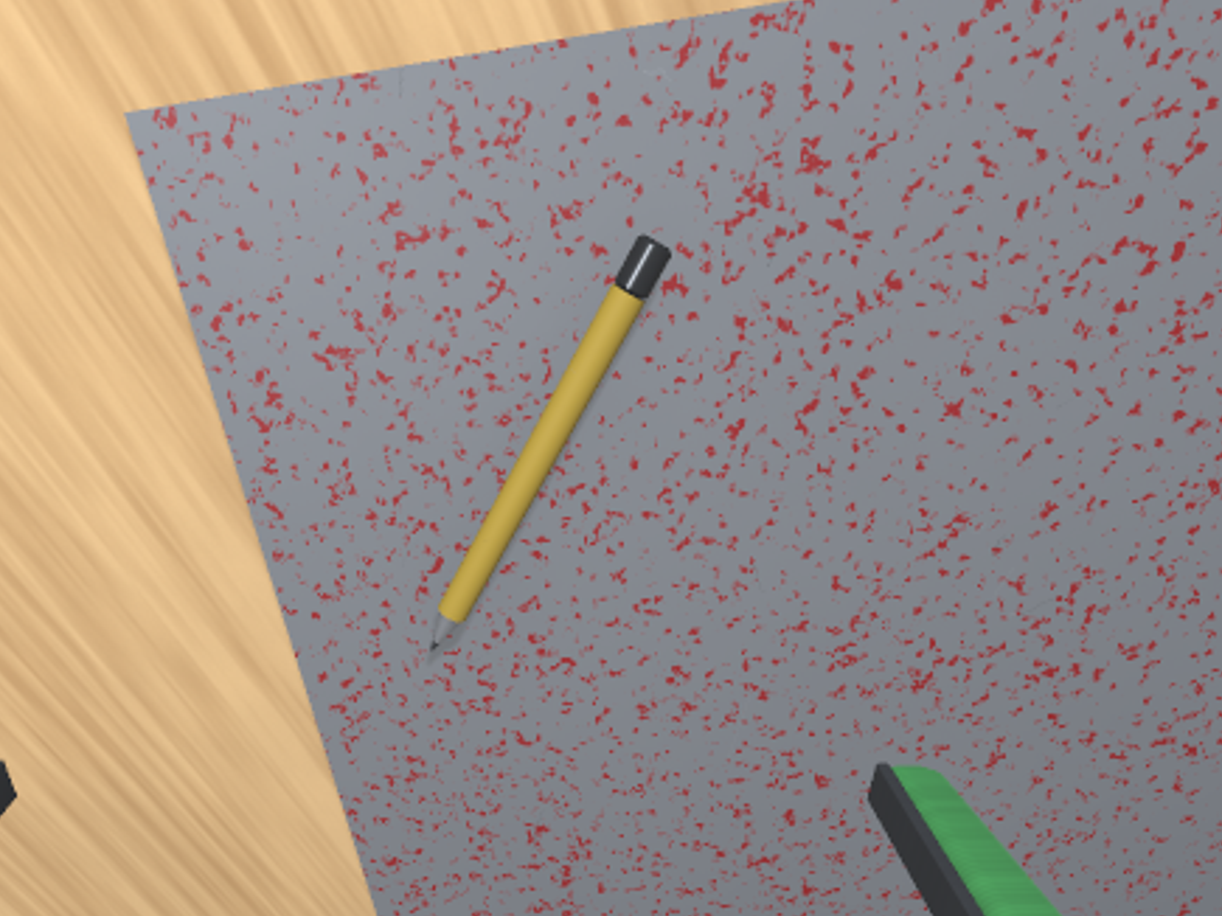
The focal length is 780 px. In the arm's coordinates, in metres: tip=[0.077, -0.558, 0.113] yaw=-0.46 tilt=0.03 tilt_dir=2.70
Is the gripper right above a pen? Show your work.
Pen: at (554, 428)
Where the gripper would land: (495, 485)
Offset right in the image ≈ 0.015 m
Offset up in the image ≈ 0.017 m
Image right, in the arm's axes = (cos(yaw), sin(yaw)) = (cos(-0.46), sin(-0.46)) = (0.896, -0.444)
Image up, in the arm's axes = (-sin(yaw), cos(yaw)) = (0.444, 0.896)
Move = offset right * image right + offset up * image up = 0.015 * (0.896, -0.444) + 0.017 * (0.444, 0.896) = (0.021, 0.009) m
Target = tip + move = (0.077, -0.558) + (0.021, 0.009) = (0.098, -0.549) m
Length of the move = sqrt(0.021^2 + 0.009^2) = 0.023 m
Lined up (within 0.02 m)? 0.023 >= 0.02, so no
